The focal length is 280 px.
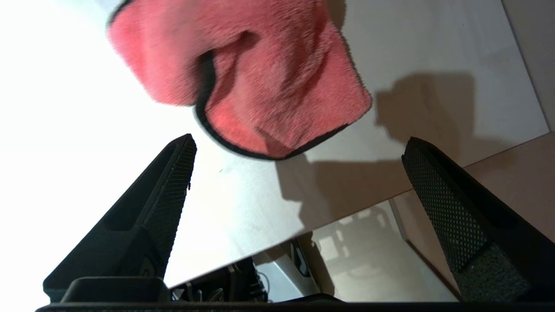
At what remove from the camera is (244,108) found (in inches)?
7.84

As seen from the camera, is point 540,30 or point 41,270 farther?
point 41,270

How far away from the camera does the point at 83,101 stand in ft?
0.797

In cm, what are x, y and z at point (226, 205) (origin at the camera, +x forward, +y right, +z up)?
(23.9, -4.5, -4.1)

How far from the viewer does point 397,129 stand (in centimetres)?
22.0

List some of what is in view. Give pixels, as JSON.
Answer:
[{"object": "cloth", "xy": [269, 77]}]

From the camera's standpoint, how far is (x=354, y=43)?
0.707ft

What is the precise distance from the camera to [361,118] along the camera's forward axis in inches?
8.70

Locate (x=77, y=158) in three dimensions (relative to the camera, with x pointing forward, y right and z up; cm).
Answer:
(25.0, -18.2, -0.1)

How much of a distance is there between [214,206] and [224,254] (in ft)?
0.145

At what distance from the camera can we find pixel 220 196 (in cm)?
23.9

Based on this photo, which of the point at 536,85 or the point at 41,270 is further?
the point at 41,270

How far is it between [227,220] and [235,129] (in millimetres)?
81

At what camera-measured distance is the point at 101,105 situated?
0.792 feet

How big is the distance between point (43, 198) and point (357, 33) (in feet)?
1.031

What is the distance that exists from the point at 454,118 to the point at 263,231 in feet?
0.586

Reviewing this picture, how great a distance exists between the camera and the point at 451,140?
0.216 meters
